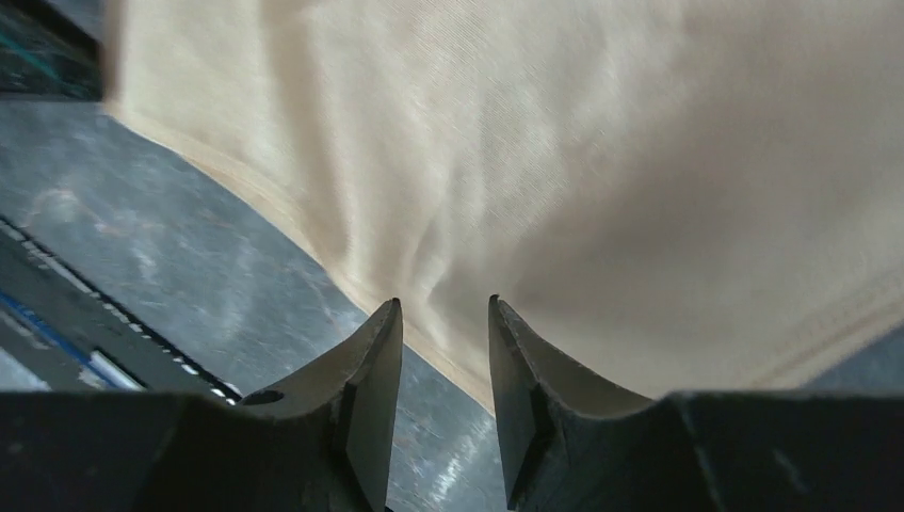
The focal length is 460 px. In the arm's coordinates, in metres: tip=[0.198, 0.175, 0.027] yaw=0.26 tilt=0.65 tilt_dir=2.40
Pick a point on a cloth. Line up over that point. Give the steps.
Cloth: at (613, 160)
Where the gripper would land: (465, 287)
Gap right in the picture ≈ 0.046 m
Gap up in the picture ≈ 0.048 m
Picture right, in the arm's axes = (cos(yaw), sin(yaw)) = (cos(0.26), sin(0.26)) = (0.966, 0.257)
Picture up, in the arm's axes = (-sin(yaw), cos(yaw)) = (-0.257, 0.966)
Move = gap right × picture right + gap up × picture up = 0.046 × (0.966, 0.257) + 0.048 × (-0.257, 0.966) = (0.032, 0.058) m
Goal = tip + move = (0.198, 0.175) + (0.032, 0.058) = (0.230, 0.233) m
Distance to move = √(0.032² + 0.058²) = 0.066 m
Lined up before the move (within 0.02 m)? 0.066 ≥ 0.02, so no
